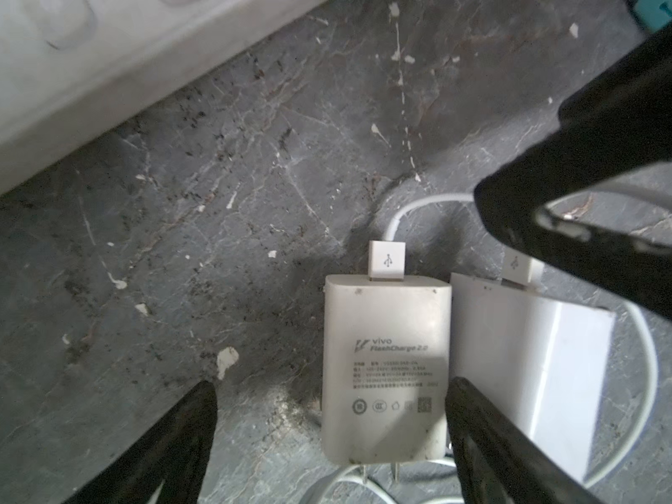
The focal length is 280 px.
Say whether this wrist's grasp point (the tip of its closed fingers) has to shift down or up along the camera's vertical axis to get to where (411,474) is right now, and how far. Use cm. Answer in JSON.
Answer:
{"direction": "down", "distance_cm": 4.6}

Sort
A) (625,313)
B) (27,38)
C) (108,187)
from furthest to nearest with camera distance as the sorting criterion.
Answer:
(625,313) → (108,187) → (27,38)

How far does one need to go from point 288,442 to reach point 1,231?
0.447ft

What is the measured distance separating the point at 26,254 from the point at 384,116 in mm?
150

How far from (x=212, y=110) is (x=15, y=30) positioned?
0.054 m

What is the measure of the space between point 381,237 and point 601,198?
0.354 ft

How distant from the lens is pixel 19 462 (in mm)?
111

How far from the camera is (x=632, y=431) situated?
14.3 cm

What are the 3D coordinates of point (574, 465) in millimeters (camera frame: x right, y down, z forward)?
(64, 54, 80)

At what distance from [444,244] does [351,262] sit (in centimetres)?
4.2

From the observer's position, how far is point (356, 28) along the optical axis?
115mm

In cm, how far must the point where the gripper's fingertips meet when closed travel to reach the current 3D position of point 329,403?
0.3

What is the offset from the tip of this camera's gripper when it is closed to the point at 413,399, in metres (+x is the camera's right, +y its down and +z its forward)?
(0.029, 0.002, 0.005)

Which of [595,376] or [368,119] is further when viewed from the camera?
[368,119]

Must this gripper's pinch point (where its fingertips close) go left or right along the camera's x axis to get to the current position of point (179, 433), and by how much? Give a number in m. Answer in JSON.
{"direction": "left", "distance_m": 0.039}

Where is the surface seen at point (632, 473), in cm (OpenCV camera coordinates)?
(14.4, 10.1, 14.4)

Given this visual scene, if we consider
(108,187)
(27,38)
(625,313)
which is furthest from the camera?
(625,313)

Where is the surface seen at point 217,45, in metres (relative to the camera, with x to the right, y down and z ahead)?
(-0.042, -0.068, 0.096)

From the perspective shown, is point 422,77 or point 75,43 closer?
point 75,43

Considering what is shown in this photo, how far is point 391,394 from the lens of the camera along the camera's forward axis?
0.329 ft

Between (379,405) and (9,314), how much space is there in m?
0.143

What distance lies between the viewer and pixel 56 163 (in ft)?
0.347

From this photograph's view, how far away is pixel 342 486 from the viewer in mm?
127

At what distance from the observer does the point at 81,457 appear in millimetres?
114

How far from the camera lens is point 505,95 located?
12.4 centimetres

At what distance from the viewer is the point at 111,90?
87mm

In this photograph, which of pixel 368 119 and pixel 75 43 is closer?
pixel 75 43
